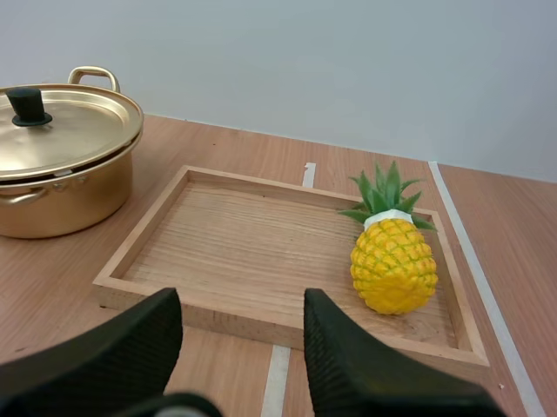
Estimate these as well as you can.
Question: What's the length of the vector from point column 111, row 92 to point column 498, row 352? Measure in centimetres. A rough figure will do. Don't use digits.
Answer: Forty centimetres

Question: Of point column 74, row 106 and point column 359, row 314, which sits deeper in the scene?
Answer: Point column 74, row 106

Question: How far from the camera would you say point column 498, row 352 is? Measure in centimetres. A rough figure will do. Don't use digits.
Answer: Twenty-four centimetres

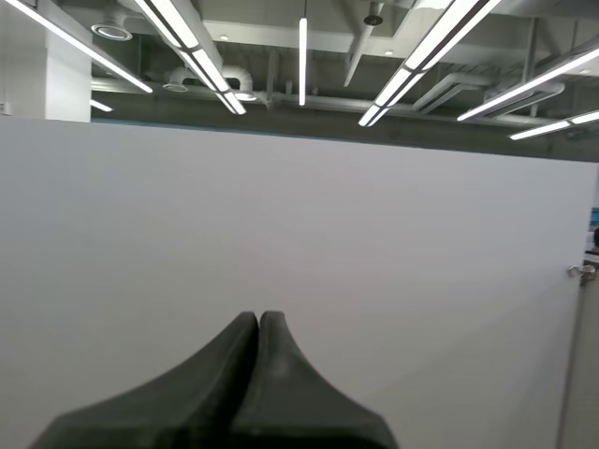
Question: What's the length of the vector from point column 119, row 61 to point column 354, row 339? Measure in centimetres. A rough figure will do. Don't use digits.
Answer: Four hundred sixty-four centimetres

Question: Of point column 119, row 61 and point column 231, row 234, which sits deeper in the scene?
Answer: Point column 119, row 61

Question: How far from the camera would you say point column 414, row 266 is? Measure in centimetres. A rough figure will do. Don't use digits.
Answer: Fifty-one centimetres

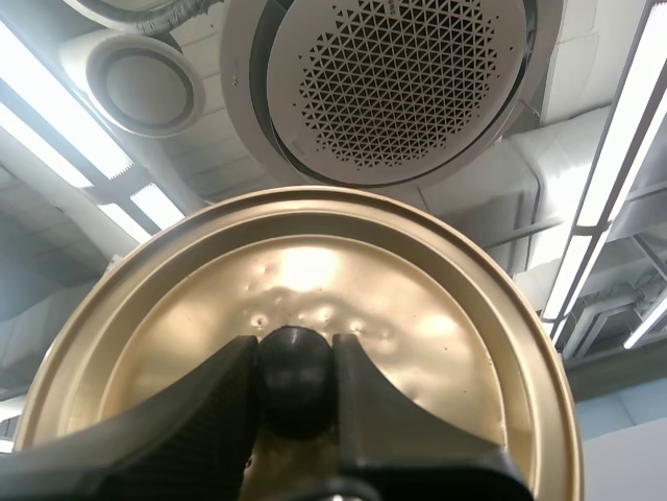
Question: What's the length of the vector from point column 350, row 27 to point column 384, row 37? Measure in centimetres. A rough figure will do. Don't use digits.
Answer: Ten centimetres

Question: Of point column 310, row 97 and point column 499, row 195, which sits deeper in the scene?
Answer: Point column 499, row 195

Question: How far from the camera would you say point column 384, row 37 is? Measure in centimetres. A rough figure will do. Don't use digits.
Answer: One hundred six centimetres

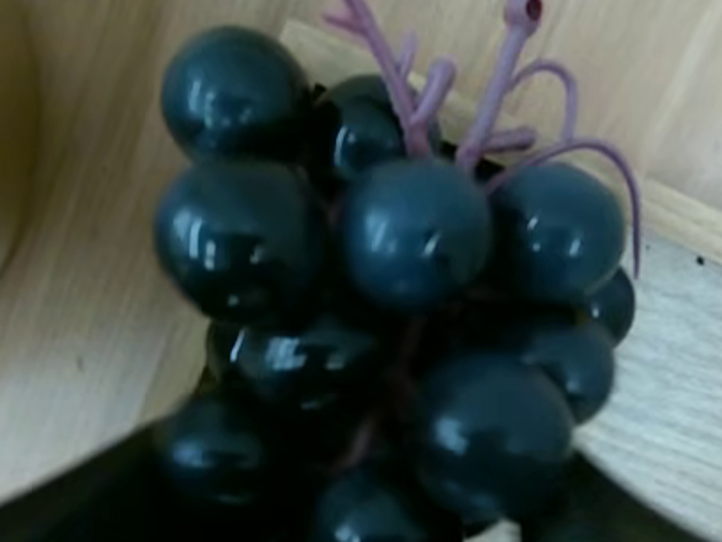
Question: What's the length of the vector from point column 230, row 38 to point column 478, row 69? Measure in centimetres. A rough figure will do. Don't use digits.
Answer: Six centimetres

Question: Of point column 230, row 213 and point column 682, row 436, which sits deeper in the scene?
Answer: Point column 682, row 436

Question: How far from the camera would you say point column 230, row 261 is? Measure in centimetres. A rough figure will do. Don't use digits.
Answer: Eight centimetres

